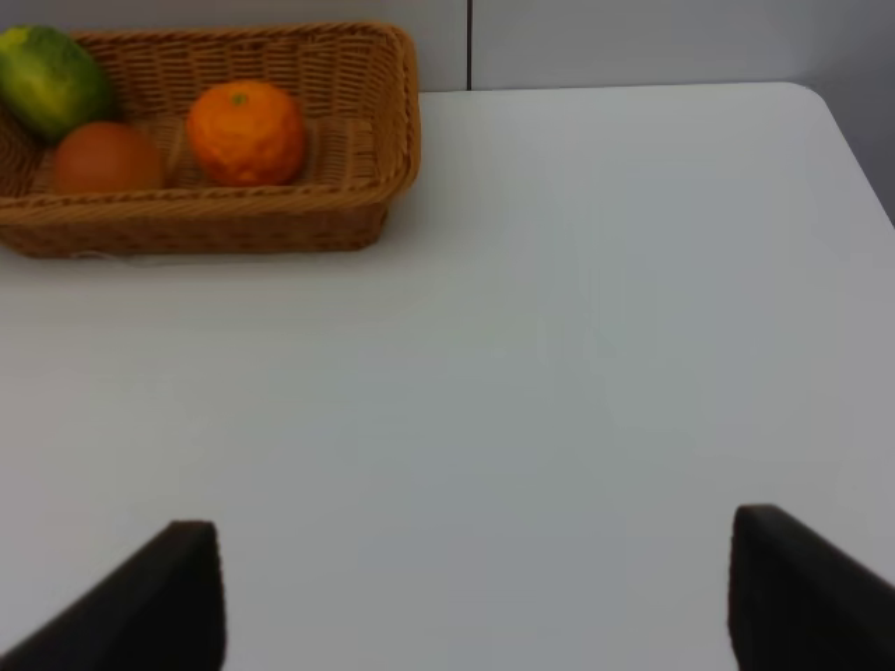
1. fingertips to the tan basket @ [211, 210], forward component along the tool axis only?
381 mm.
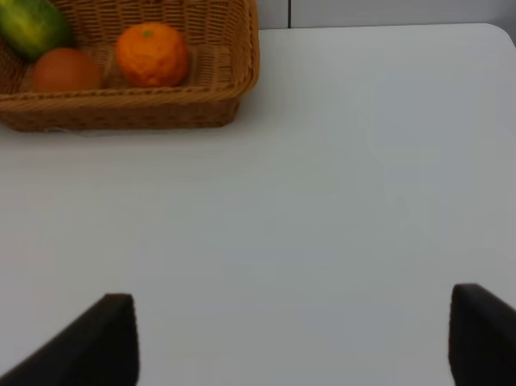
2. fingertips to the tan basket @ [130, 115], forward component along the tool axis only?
411 mm.
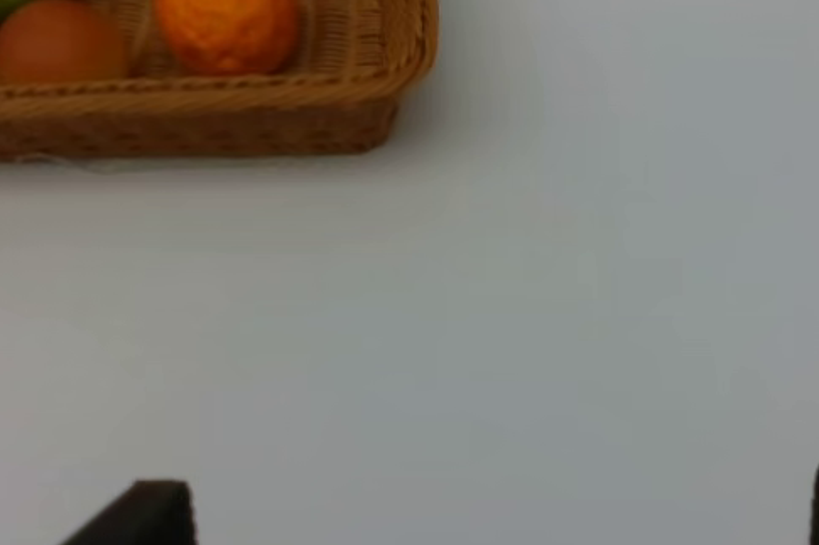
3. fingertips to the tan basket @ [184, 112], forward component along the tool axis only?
382 mm.
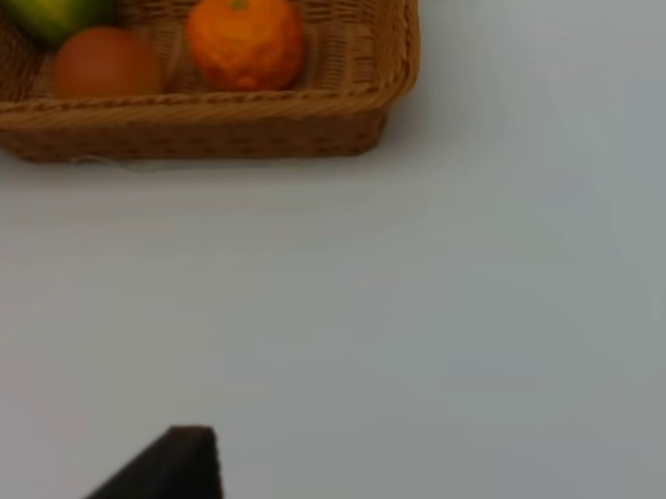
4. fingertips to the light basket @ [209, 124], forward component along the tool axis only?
398 mm.
